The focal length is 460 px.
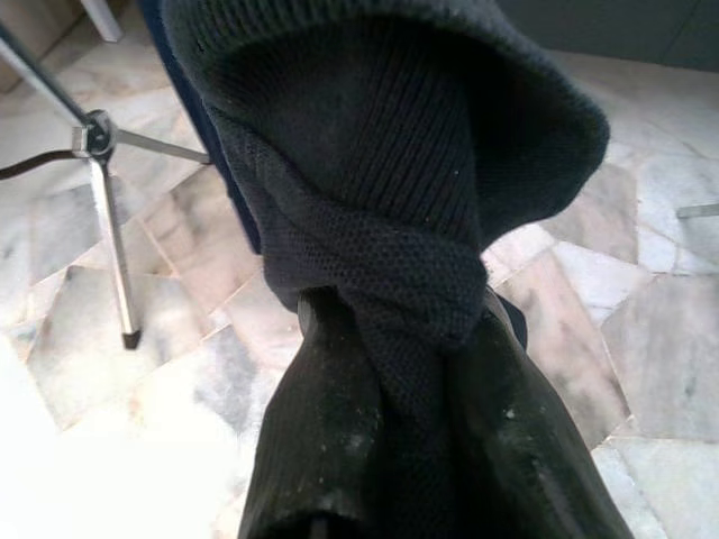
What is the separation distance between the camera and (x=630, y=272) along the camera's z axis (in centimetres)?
92.3

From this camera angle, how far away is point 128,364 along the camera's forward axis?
0.84 metres

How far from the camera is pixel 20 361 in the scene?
850 mm

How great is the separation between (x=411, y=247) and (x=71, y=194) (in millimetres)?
1210

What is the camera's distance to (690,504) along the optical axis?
714 mm

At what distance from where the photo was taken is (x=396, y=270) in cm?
5.7

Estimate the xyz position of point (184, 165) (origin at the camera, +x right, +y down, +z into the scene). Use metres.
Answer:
(-0.428, -0.249, 1.081)

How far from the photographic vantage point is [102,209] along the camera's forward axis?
75.6 cm

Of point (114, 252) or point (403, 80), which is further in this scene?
point (114, 252)

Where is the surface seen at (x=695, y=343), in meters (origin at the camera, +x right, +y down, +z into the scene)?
(0.621, 0.137, 0.848)

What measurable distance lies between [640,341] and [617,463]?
0.23m

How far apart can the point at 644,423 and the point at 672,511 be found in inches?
5.18

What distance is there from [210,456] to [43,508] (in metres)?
0.27

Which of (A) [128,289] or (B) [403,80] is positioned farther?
(A) [128,289]

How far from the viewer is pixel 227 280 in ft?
3.04

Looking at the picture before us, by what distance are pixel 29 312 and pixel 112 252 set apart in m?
0.28

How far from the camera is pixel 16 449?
2.548 ft

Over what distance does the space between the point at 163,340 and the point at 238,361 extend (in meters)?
0.16

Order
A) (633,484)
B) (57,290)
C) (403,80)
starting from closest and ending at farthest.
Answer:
(403,80), (633,484), (57,290)

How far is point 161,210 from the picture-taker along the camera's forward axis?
1016 millimetres

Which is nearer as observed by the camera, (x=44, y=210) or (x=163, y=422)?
(x=163, y=422)

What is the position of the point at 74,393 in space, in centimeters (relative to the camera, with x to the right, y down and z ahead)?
(-52.6, 22.4, 82.0)

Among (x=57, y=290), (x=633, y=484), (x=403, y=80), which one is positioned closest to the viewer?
(x=403, y=80)
